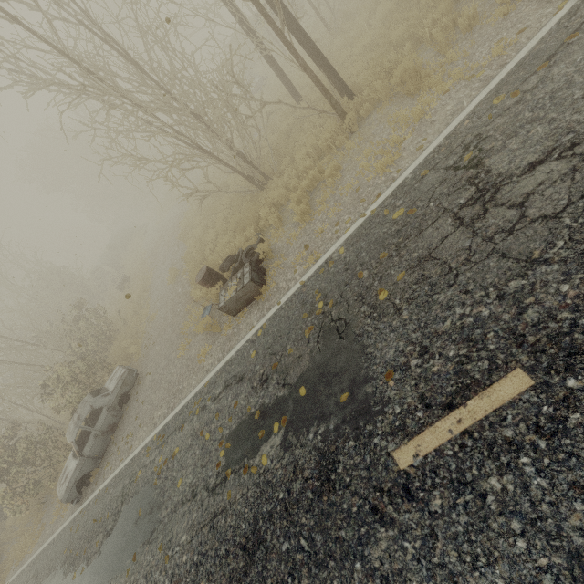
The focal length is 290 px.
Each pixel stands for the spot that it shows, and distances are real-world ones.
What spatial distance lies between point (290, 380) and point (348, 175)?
15.8 feet

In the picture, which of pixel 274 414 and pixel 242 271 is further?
pixel 242 271

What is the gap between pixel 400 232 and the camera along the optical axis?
454cm

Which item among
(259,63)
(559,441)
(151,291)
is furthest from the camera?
(259,63)

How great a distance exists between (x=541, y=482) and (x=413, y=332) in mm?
1694

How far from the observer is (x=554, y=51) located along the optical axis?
13.2 feet

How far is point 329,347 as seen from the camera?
4469 mm

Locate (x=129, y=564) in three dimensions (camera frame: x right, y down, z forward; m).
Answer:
(-3.14, 5.25, 5.63)

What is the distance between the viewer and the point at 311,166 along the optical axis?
8.28 m

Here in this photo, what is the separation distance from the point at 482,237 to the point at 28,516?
66.8 feet

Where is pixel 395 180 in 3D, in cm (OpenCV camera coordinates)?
(188, -203, 531)

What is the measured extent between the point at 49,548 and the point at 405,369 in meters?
12.8

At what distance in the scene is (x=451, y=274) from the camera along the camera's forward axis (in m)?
3.57

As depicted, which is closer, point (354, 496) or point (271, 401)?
point (354, 496)

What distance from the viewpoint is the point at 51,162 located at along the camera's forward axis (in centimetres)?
3152

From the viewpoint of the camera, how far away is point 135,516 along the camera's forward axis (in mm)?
6289

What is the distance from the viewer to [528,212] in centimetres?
324

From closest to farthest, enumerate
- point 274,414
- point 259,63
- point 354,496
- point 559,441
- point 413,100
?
point 559,441, point 354,496, point 274,414, point 413,100, point 259,63

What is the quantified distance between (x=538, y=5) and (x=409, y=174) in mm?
3460

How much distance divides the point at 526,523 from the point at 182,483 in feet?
18.1

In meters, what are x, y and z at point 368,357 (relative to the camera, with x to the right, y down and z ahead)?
(1.01, 0.87, 3.88)

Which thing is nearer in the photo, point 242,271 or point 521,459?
point 521,459

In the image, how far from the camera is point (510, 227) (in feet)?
10.8
